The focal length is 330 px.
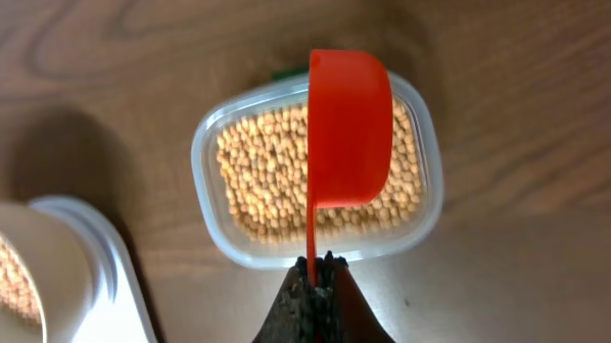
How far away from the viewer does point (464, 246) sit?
26.8 centimetres

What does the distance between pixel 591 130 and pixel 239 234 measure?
0.874 ft

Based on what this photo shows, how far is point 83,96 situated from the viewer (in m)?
0.328

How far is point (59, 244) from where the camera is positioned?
273 millimetres

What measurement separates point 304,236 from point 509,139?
0.172 meters

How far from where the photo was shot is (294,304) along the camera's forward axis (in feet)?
0.241

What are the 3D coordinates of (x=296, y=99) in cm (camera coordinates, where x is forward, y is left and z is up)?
(21.6, 0.6, 4.7)

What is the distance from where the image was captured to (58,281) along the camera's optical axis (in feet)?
0.845

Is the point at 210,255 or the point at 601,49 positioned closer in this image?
the point at 601,49

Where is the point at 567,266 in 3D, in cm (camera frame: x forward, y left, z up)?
(25.2, -20.3, -7.4)

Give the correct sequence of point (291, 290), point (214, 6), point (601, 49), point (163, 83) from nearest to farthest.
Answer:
1. point (291, 290)
2. point (601, 49)
3. point (214, 6)
4. point (163, 83)

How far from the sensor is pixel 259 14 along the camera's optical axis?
0.279 m

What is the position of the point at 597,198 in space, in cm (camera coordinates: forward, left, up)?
(24.2, -21.7, -2.0)

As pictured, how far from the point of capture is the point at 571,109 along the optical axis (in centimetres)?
23.7

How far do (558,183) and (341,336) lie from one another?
0.263 m

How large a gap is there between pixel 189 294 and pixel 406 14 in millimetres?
322

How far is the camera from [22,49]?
336 millimetres

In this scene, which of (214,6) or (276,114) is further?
(214,6)

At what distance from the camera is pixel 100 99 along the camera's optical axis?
0.324 metres

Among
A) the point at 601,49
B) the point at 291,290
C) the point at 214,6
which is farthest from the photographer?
the point at 214,6

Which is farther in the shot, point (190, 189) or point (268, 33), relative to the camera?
point (190, 189)

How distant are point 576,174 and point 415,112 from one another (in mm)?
149

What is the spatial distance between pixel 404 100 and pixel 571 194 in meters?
0.160
